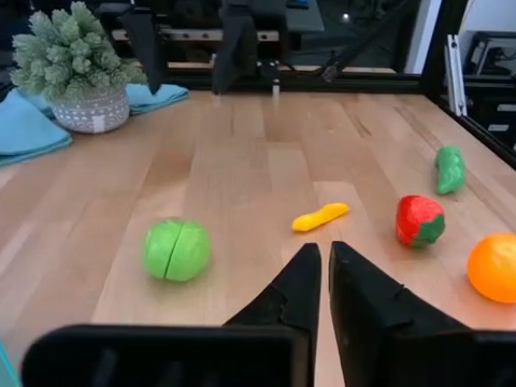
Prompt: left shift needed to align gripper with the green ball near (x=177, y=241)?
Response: yes

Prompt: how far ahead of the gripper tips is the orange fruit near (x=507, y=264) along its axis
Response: The gripper's remaining advance to be level with the orange fruit near (x=507, y=264) is 12.9 centimeters.

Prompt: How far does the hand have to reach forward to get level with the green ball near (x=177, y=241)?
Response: Depth-wise, along the approach, the green ball near (x=177, y=241) lies in front of the fingers by 13.6 centimeters.

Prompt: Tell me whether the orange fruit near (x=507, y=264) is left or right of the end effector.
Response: In the photo, the orange fruit near (x=507, y=264) is found to the right of the gripper.

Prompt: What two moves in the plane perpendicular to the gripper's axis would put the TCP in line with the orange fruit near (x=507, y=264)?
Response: To line the gripper up with the orange fruit near (x=507, y=264) in its own frame, it should move 15.0 centimeters to the right and 8.0 centimeters down.

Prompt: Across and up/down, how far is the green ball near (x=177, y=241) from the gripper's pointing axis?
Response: To line the gripper up with the green ball near (x=177, y=241) in its own frame, it should move 9.6 centimeters to the left and 6.4 centimeters down.

